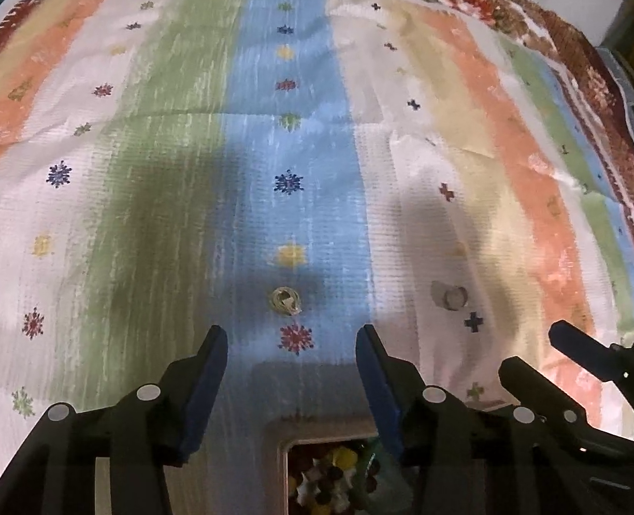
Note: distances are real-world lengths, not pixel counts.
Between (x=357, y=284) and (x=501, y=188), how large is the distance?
203mm

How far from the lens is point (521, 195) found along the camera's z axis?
29.8cm

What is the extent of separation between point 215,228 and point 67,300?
11.7cm

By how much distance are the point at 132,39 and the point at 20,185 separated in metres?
0.213

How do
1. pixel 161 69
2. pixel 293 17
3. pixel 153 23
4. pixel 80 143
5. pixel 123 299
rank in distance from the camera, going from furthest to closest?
pixel 293 17 → pixel 153 23 → pixel 161 69 → pixel 80 143 → pixel 123 299

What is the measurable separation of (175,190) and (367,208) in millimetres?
146

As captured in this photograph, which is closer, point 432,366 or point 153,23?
point 432,366

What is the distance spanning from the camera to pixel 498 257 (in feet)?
0.853

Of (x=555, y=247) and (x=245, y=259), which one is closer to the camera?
(x=245, y=259)

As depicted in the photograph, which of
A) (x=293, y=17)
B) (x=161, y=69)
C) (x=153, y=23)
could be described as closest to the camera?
(x=161, y=69)

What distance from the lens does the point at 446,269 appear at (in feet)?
0.788

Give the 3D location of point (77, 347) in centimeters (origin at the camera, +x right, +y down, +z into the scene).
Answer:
(-15.1, 5.9, 15.4)

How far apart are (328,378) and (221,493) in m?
0.103

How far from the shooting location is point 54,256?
16.9 cm

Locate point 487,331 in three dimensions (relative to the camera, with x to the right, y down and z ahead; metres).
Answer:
(0.141, 0.060, 0.230)

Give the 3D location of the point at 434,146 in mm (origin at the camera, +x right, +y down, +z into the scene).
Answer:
(117, -108, 285)

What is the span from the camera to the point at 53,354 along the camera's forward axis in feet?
0.483

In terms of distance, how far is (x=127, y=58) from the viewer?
0.245m

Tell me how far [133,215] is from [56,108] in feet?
0.562

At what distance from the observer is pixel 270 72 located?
0.276m

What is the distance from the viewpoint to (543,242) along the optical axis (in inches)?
11.35

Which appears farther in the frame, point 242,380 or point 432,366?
point 432,366

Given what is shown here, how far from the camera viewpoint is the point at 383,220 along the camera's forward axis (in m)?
0.242
